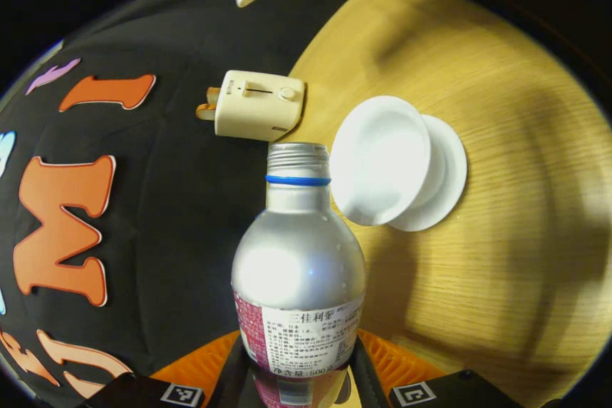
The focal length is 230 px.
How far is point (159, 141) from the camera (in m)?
0.435
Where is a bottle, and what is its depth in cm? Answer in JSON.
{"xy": [298, 280], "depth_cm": 7.7}
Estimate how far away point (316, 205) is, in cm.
8.7
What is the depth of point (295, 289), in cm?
7.7
